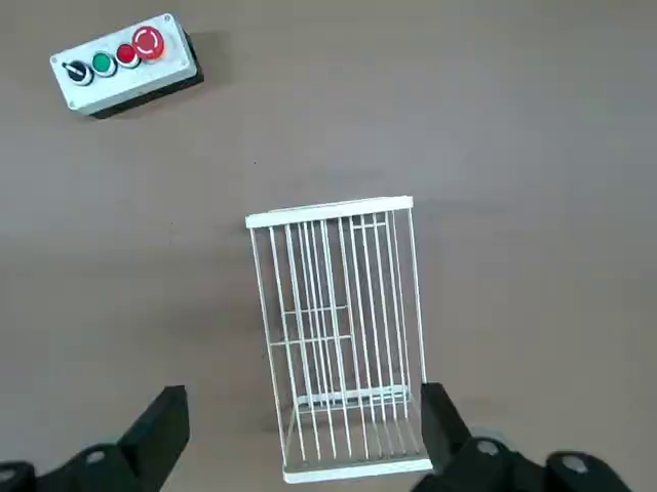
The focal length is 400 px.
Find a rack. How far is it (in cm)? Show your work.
Position in the image: (338, 339)
Endpoints: (267, 348), (421, 332)
Apparent size = sqrt((421 - 267)**2 + (348 - 332)**2) = 155 px
Actual size ~ 23.9 cm
Depth = focal length * actual size / apparent size = 400 * 23.9 / 155 = 61.7 cm
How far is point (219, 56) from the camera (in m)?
0.566
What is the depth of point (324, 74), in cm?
56.8
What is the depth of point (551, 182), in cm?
58.2
